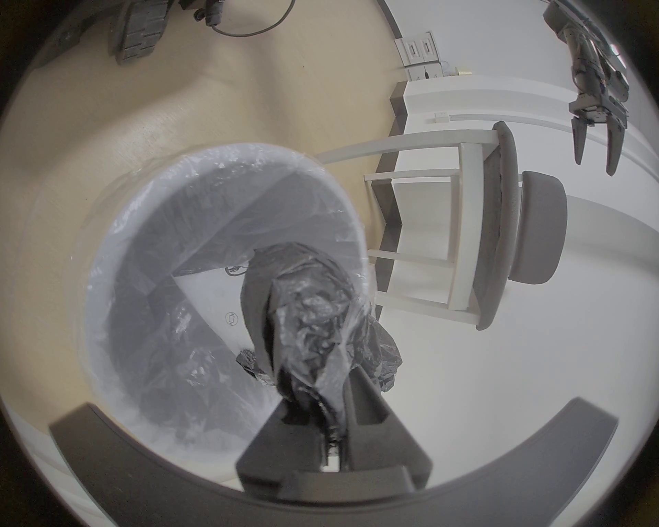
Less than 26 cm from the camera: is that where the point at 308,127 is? no
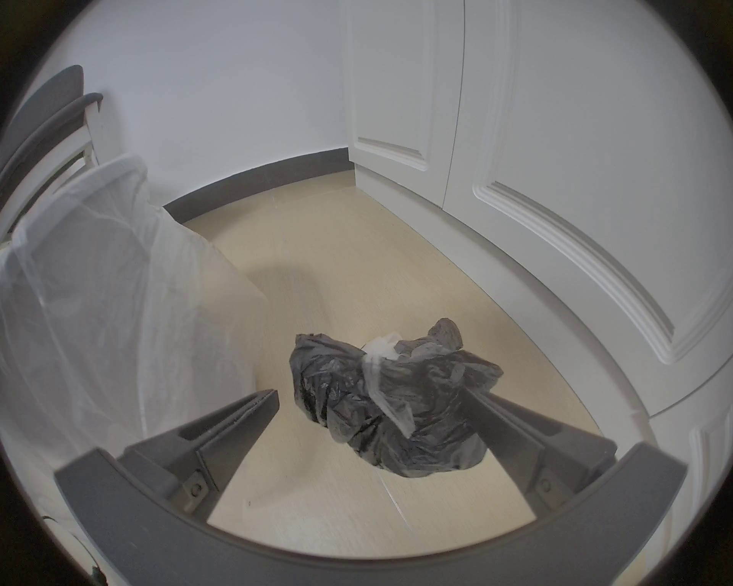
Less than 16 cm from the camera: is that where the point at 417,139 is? no
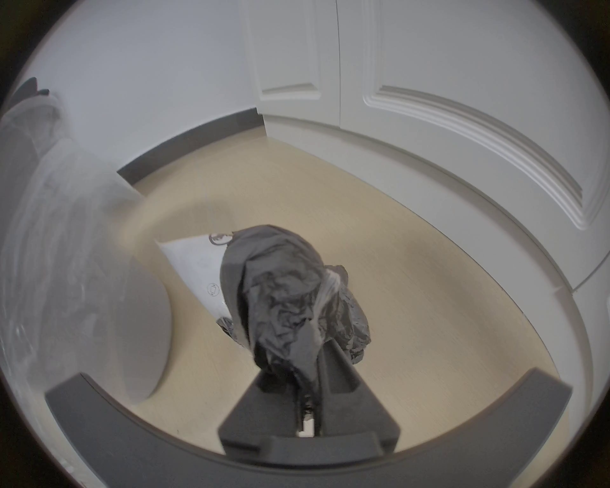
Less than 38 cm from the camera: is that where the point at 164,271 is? yes
